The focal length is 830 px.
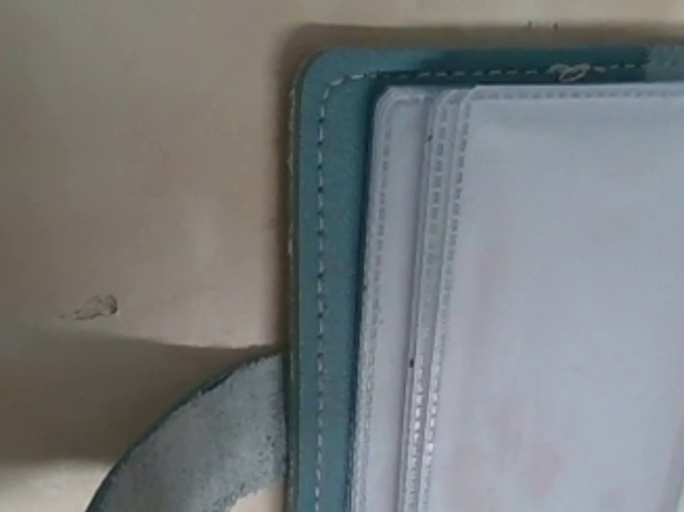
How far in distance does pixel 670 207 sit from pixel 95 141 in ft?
0.279

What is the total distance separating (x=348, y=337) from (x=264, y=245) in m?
0.018

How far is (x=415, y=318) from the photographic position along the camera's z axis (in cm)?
11.7

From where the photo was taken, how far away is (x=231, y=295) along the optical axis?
0.113m

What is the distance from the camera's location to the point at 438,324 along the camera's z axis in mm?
119

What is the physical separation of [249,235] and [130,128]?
22 millimetres

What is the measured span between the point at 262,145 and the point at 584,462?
7.7 cm

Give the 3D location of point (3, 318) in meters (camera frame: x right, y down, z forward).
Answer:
(-0.042, 0.008, 0.100)

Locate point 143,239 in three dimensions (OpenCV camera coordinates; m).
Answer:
(-0.026, -0.002, 0.106)

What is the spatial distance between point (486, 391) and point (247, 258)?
0.138ft

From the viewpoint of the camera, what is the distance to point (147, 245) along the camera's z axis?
0.348 ft

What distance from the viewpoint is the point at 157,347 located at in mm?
110

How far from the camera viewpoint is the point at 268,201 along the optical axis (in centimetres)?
11.2

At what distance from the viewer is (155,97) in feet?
0.334

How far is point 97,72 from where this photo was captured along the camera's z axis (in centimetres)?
9.8

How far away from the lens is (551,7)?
0.409ft

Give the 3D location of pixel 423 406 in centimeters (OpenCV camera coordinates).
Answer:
(1.2, 2.3, 12.2)

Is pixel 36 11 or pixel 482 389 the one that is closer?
pixel 36 11

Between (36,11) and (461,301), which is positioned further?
(461,301)

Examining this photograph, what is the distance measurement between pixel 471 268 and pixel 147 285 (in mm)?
45

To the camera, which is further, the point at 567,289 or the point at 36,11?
the point at 567,289
